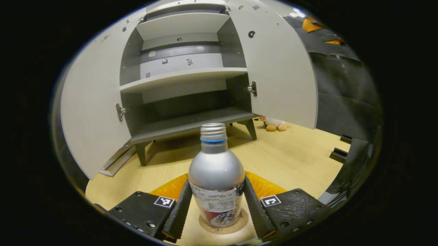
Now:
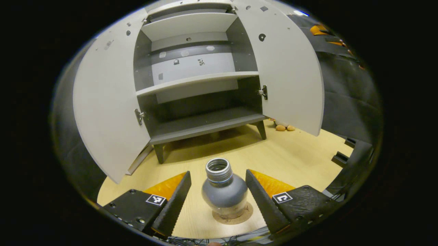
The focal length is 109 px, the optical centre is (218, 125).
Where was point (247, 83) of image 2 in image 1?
[235, 82]
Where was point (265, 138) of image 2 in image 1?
[255, 138]
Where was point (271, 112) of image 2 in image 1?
[261, 108]
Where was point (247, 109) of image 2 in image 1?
[236, 109]
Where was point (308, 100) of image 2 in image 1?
[301, 92]
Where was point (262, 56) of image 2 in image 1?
[251, 53]
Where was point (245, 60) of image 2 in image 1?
[234, 60]
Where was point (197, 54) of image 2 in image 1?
[187, 54]
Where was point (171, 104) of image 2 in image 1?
[157, 104]
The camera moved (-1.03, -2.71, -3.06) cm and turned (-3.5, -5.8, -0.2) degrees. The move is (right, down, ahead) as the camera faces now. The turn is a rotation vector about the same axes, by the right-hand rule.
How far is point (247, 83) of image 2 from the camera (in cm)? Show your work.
In image 1: (235, 82)
Lens distortion: too large to triangulate
Depth ~ 45.1 cm
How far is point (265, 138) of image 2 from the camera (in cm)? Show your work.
In image 1: (255, 138)
Lens distortion: small
Without the rotation = (255, 138) rotated by (3.5, 5.8, 0.2) degrees = (268, 132)
Shift in y = 132 - 138 = -6 px, too small to triangulate
Depth ~ 42.8 cm
